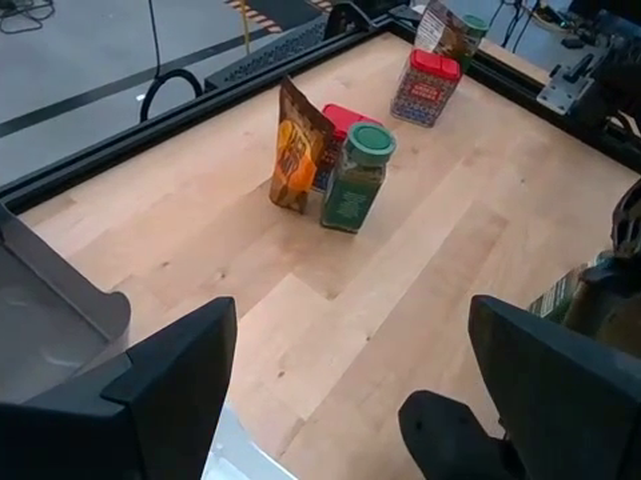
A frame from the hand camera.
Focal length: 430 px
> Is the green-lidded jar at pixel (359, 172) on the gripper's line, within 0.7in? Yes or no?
no
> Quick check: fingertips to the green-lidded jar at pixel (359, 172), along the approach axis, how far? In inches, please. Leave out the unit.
11
